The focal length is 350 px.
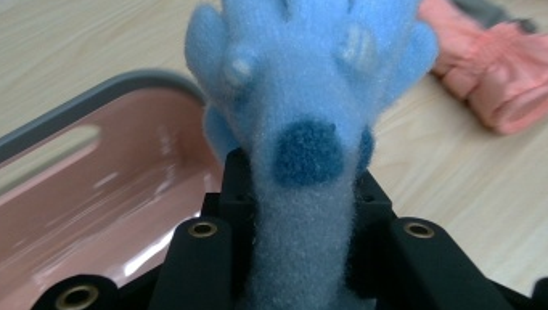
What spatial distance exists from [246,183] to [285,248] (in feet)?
0.067

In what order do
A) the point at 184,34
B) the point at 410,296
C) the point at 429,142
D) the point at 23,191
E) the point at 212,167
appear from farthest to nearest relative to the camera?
the point at 184,34
the point at 429,142
the point at 212,167
the point at 23,191
the point at 410,296

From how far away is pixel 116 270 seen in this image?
0.714 ft

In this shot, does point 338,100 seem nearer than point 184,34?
Yes

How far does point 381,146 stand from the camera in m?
0.268

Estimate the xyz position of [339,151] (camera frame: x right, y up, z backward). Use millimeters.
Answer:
(14, 1, -75)

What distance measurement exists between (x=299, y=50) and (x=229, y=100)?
22 mm

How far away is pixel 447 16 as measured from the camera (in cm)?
27.3

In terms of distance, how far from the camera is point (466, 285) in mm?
58

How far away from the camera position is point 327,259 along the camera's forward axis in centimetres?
7.2

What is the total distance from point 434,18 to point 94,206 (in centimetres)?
28.4

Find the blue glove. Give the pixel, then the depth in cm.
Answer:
(302,111), 7.5 cm

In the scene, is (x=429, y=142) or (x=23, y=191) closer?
(x=23, y=191)

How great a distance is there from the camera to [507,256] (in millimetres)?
237

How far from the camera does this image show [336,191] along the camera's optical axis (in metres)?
0.075

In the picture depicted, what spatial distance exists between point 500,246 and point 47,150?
0.329 meters

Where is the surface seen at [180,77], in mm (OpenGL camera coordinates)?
(-50, 41, -185)

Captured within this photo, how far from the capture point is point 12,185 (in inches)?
9.44

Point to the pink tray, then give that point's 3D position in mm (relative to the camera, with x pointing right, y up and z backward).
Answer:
[39,201], at (-136, -27, -196)
